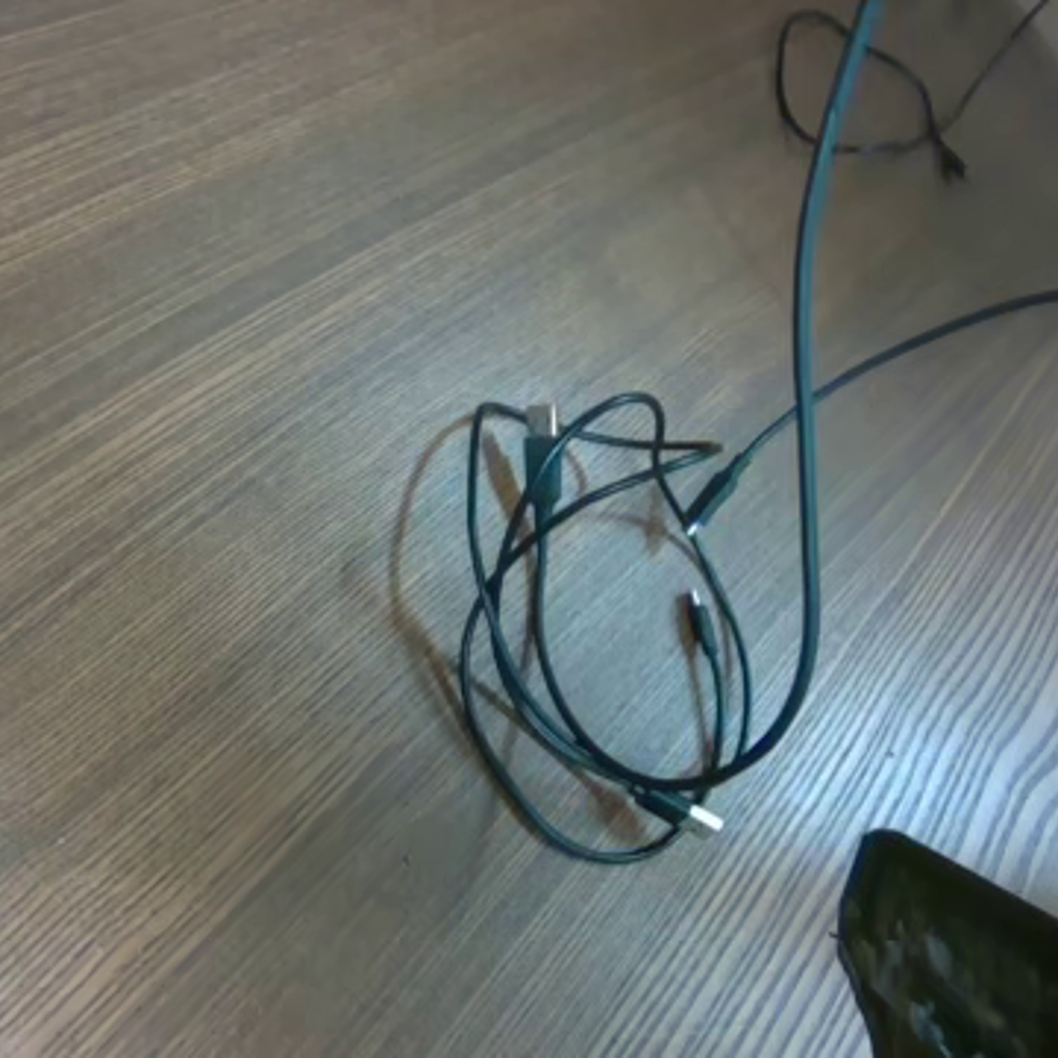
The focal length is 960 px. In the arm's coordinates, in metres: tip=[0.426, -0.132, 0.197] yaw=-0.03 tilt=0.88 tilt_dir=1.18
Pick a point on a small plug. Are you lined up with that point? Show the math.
Small plug: at (665, 803)
Spot straight below the gripper: (110, 871)
Error right in the image ≈ 0.206 m
Error up in the image ≈ 0.026 m
Image right, in the arm's axes = (cos(yaw), sin(yaw)) = (cos(-0.03), sin(-0.03)) = (1.000, -0.030)
Image up, in the arm's axes = (-sin(yaw), cos(yaw)) = (0.030, 1.000)
Move = error right × image right + error up × image up = 0.206 × (1.000, -0.030) + 0.026 × (0.030, 1.000) = (0.207, 0.020) m
New position = tip + move = (0.426, -0.132) + (0.207, 0.020) = (0.633, -0.112) m
Length of the move = √(0.207² + 0.020²) = 0.208 m
Lined up (within 0.02 m)? 0.208 ≥ 0.02, so no
